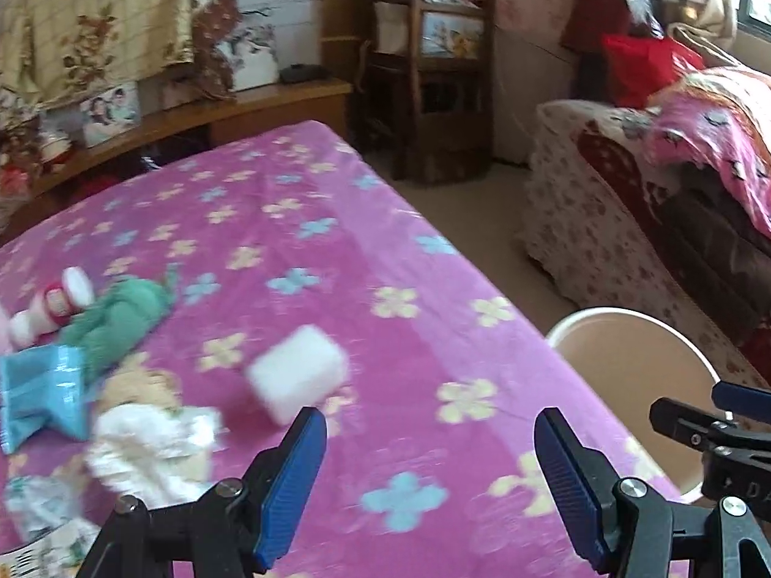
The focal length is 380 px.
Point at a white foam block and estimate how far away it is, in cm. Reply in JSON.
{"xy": [297, 372], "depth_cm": 21.9}
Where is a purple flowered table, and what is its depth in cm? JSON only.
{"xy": [368, 277], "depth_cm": 33.4}
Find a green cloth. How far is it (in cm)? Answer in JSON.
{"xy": [117, 320], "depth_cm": 22.9}
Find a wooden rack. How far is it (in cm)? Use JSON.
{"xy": [435, 75], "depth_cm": 122.5}
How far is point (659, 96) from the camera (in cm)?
68.5
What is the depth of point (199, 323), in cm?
28.1
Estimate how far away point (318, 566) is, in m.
0.165
